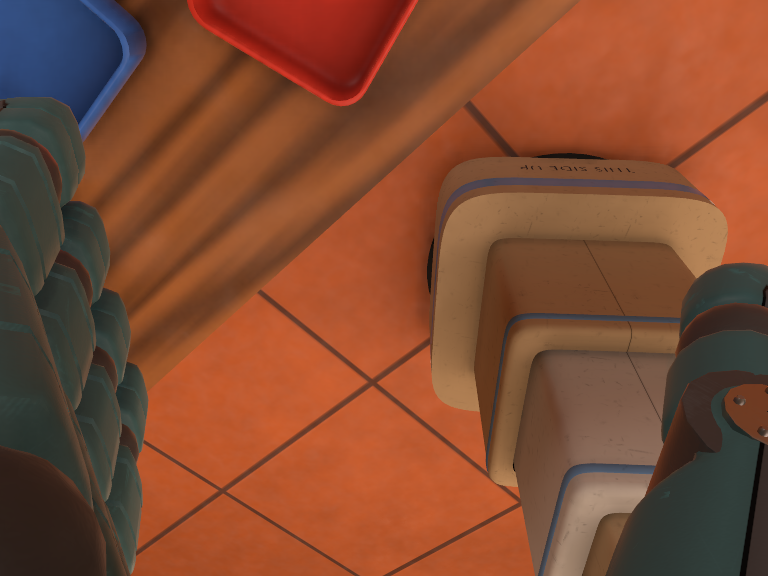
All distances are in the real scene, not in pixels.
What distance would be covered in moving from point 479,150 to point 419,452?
0.860 metres

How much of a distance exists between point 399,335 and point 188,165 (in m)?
1.085

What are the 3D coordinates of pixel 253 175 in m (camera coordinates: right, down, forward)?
(-0.080, -0.069, 0.366)

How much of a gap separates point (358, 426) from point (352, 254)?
52.3 cm

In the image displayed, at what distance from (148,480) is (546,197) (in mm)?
1399

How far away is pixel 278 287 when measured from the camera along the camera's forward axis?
136.1cm

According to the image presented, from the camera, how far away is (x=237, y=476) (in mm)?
1709

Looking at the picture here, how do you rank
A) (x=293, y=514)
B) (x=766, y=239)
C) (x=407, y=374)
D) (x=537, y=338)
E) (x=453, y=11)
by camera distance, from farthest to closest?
1. (x=293, y=514)
2. (x=407, y=374)
3. (x=766, y=239)
4. (x=537, y=338)
5. (x=453, y=11)

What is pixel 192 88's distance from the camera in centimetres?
34.0

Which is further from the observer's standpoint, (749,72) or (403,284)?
(403,284)

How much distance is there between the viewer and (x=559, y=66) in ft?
3.558

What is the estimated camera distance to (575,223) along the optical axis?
1034 mm

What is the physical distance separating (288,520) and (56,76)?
169.0 cm

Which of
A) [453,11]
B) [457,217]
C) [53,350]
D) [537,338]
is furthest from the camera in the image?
[457,217]

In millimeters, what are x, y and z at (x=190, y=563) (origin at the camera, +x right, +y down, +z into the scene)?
(-632, 900, 1943)

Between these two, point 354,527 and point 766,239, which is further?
point 354,527

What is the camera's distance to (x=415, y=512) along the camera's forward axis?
1765 millimetres

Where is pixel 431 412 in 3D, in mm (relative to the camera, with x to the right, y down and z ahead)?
(124, 325, 1549)

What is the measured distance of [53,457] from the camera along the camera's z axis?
5.9 centimetres

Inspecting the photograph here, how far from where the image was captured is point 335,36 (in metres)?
0.319

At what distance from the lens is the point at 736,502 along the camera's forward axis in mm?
92
